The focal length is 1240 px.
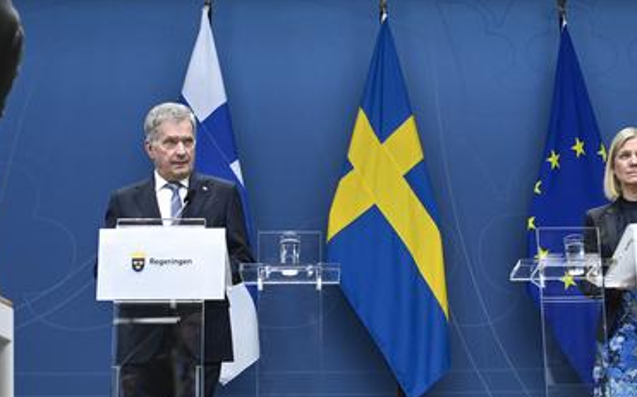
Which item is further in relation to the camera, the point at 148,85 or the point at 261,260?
the point at 148,85

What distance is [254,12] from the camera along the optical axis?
20.6 ft

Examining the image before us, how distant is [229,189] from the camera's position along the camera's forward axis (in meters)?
5.05

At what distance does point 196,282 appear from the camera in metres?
3.83

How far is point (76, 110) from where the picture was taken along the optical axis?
20.1 ft

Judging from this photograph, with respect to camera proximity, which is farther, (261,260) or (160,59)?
(160,59)

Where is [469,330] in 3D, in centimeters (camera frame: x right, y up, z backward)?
(71, -62, -581)

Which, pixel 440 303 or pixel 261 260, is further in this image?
pixel 440 303

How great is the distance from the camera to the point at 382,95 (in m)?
6.01

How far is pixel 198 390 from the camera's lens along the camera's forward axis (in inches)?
152

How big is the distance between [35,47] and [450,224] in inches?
88.0

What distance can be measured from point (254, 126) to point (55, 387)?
1.55 metres

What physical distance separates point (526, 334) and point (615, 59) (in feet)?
4.92

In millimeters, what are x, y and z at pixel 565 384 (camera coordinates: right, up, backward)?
(896, -672, -4473)

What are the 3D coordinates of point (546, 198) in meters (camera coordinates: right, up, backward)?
(1.09, 0.00, -5.90)

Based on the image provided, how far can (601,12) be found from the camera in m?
6.31

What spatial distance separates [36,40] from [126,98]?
0.55 meters

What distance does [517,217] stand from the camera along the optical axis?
5.99 m

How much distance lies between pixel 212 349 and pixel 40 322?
1988mm

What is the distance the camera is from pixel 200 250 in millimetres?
3848

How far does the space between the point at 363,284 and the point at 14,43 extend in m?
4.20
